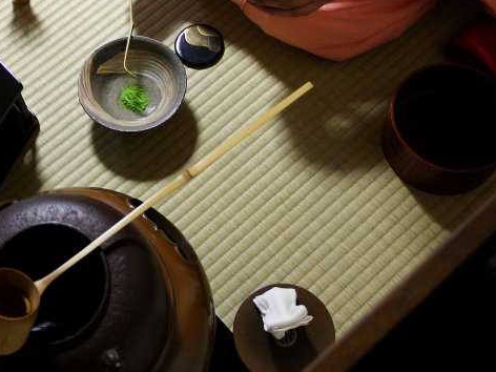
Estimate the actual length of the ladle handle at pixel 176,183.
Roughly 0.34m
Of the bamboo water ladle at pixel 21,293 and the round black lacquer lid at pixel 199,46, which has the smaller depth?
The bamboo water ladle
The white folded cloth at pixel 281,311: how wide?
Roughly 0.06m
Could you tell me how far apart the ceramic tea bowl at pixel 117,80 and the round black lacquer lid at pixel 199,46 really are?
Roughly 0.12m
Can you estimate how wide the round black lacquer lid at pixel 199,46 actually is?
Roughly 0.06m
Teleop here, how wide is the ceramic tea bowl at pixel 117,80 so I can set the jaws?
Roughly 0.14m
